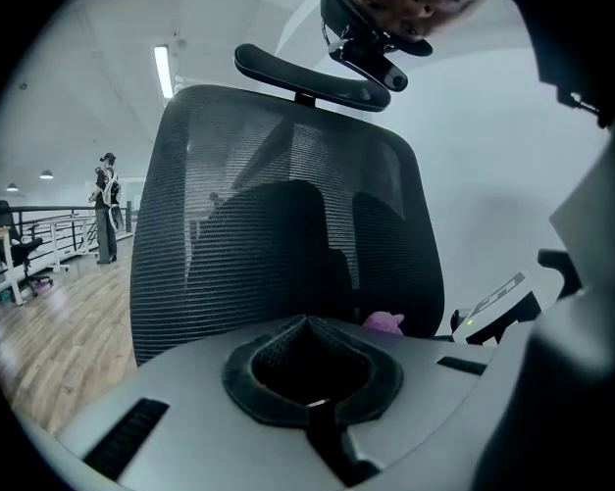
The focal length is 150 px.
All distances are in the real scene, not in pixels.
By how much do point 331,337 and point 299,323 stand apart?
0.025 meters

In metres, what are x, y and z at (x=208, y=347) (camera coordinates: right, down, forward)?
(-0.051, 0.053, 0.058)

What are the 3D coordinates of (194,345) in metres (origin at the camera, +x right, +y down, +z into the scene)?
(-0.060, 0.054, 0.057)

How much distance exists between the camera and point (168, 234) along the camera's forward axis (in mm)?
114

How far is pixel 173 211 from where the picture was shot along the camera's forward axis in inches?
4.73

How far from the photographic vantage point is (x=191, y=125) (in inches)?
5.72

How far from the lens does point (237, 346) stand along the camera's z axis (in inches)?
2.50

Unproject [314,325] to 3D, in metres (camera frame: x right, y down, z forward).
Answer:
(0.005, 0.056, 0.094)

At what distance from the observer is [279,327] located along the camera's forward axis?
86mm

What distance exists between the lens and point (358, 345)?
0.219ft

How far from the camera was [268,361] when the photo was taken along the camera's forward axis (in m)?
0.069

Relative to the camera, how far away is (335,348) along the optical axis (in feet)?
0.248

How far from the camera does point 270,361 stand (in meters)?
0.070
